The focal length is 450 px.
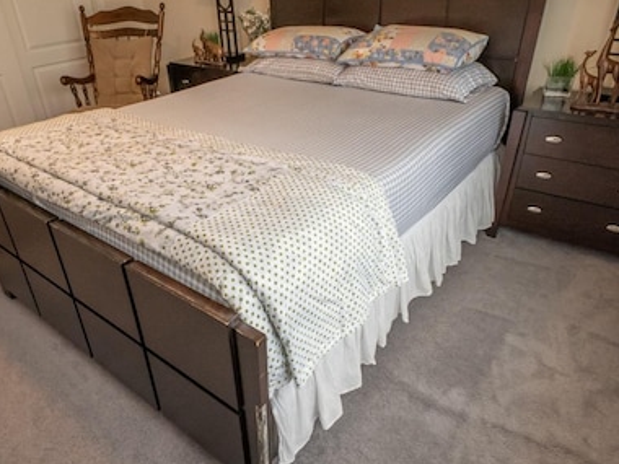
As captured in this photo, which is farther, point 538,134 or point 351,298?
point 538,134

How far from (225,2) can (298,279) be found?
2.92 m

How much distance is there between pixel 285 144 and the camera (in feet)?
5.44

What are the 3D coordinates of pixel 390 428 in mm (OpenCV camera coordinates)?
(253, 630, 1497)

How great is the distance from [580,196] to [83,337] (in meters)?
2.21

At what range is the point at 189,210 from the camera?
1.18m

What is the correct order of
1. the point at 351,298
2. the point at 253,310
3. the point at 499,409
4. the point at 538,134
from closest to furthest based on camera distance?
the point at 253,310, the point at 351,298, the point at 499,409, the point at 538,134

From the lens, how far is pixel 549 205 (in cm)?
225

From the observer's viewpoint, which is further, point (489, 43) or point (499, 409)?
point (489, 43)

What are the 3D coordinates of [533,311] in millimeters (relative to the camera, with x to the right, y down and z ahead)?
(931, 330, 1978)

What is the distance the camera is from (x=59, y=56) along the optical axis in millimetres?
3376

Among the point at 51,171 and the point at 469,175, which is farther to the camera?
the point at 469,175

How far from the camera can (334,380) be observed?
1.40 m

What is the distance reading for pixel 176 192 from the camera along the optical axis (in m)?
1.28

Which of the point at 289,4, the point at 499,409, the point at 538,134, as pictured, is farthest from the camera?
the point at 289,4

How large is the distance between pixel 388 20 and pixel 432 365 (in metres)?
1.91

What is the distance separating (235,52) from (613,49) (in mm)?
2424

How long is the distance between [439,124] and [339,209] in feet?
2.80

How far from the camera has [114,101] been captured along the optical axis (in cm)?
320

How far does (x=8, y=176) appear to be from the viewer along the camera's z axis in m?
1.53

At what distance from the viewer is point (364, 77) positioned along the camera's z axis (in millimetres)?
2351

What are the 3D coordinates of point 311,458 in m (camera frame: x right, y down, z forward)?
(0.00, 0.69, 1.41)

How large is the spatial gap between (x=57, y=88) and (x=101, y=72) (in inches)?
21.3
